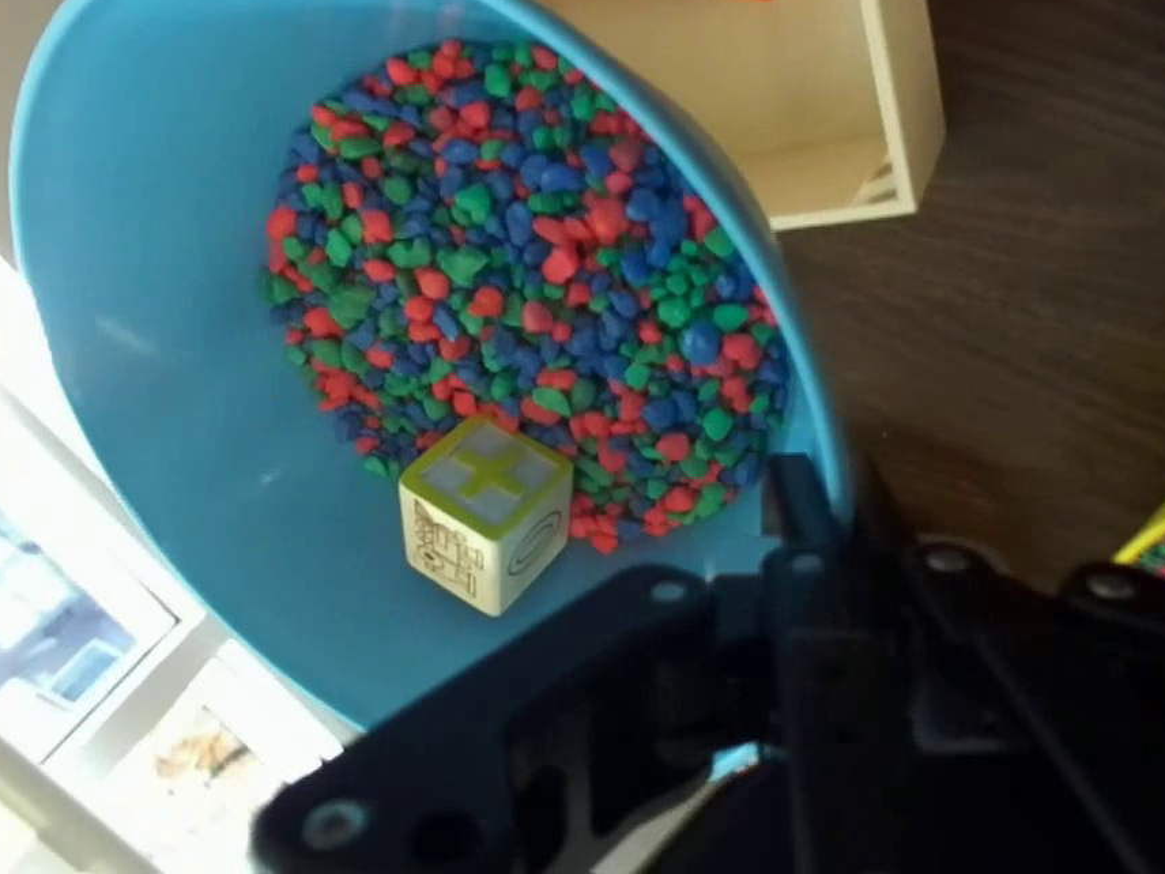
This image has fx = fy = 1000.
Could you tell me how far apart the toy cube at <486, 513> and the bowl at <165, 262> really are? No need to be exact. 0.09 m
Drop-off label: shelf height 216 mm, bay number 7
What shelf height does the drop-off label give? The label gives a shelf height of 216 mm.
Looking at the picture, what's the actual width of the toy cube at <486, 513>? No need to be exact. 0.04 m
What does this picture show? A black gripper is at the edge of a blue container holding red, green and blue pebbles and a toy block, with a light wooden box beside it on a dark wood surface.
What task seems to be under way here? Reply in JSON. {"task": "gripping or moving a blue container that holds colored pebbles and a toy block"}
